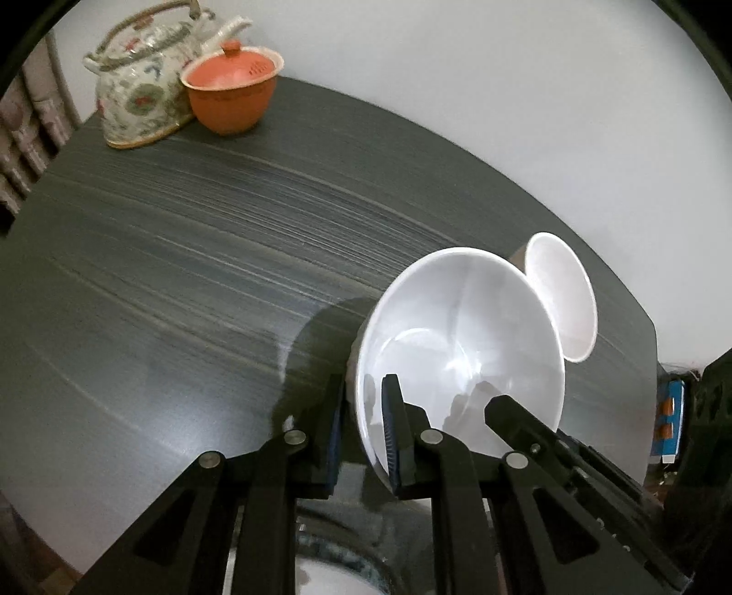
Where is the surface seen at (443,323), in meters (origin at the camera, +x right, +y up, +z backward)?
(0.046, -0.008, -0.162)

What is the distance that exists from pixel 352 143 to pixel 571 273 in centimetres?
25.3

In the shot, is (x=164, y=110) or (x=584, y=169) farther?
(x=584, y=169)

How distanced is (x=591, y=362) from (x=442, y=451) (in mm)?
355

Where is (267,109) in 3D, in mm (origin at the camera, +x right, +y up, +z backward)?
(-98, 202, -221)

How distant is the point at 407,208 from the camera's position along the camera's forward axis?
0.237m

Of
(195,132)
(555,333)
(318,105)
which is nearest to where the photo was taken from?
(555,333)

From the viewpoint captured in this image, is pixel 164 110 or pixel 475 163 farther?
pixel 475 163

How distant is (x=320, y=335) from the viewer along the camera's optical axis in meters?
0.186

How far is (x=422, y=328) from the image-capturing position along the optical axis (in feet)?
0.525

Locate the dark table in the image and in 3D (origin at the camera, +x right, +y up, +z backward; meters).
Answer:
(183,274), at (-0.124, 0.024, -0.165)

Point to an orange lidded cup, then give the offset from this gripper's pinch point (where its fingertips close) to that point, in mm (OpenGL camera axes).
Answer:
(231, 89), offset (-96, 194, -10)

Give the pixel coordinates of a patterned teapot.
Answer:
[137, 96]

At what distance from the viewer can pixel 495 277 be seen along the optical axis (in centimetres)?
13.7

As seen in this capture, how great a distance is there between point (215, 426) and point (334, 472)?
0.116m

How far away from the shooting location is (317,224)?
0.205 m

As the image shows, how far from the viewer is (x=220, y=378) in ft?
0.518

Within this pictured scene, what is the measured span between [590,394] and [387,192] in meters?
0.352

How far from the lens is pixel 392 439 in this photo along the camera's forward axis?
8.5 centimetres

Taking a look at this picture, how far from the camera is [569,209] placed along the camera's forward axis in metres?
0.320
